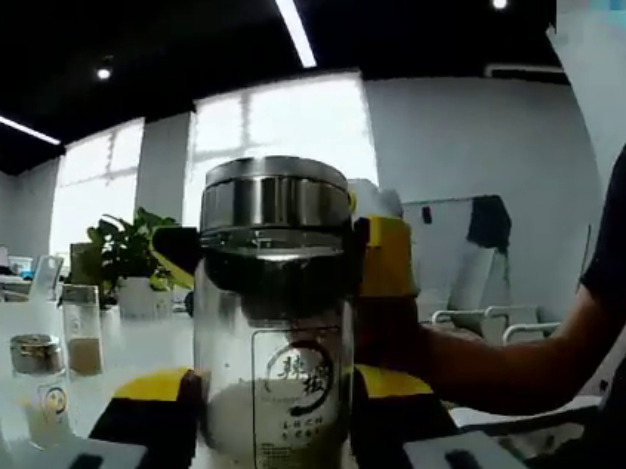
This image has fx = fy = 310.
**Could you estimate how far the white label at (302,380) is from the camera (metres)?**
0.082 metres

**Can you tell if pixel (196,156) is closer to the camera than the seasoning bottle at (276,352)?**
No

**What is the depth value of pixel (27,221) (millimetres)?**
3124 millimetres

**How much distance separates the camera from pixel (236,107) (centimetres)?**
274.9 centimetres

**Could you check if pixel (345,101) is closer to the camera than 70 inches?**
No

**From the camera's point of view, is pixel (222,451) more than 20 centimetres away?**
No

